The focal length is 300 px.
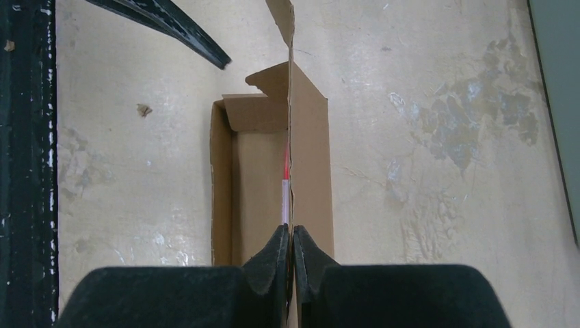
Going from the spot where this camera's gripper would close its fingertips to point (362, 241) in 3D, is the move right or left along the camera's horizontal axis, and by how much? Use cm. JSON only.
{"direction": "right", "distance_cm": 7.1}

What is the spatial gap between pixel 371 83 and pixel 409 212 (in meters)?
0.15

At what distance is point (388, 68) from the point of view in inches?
13.14

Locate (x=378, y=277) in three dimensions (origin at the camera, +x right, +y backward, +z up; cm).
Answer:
(0.9, -3.3, -1.2)

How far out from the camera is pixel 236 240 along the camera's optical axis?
306 millimetres

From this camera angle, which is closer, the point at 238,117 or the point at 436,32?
the point at 238,117

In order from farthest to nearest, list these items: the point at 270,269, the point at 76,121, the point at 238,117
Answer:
the point at 76,121, the point at 238,117, the point at 270,269

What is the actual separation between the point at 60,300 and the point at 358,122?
1.175 feet

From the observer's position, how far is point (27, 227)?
30.0 cm

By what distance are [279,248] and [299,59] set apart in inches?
10.82

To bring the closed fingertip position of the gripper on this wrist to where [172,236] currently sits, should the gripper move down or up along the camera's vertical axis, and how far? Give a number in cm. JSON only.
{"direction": "down", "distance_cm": 4.4}

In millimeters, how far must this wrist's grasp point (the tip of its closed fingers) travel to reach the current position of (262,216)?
165

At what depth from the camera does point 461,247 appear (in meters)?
0.31

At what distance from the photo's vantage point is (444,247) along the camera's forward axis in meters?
0.31

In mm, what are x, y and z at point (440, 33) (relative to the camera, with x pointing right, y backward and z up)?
(167, -340, 156)

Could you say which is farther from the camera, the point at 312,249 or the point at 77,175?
the point at 77,175

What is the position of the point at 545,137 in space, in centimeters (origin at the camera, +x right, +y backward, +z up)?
(28.0, -32.8, 3.4)

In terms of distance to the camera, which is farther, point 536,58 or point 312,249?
point 536,58

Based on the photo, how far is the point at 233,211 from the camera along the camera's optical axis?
0.31 metres

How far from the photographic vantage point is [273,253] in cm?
9.7

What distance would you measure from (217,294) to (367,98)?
0.32m

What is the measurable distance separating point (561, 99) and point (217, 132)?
1.179ft

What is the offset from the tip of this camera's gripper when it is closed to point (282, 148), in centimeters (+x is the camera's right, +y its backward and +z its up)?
(-1.2, -16.8, 4.7)

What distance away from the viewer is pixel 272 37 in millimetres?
334

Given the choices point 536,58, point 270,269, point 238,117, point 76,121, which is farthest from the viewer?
point 536,58

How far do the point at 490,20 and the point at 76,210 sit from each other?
0.51 m

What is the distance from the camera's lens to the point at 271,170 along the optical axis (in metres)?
0.31
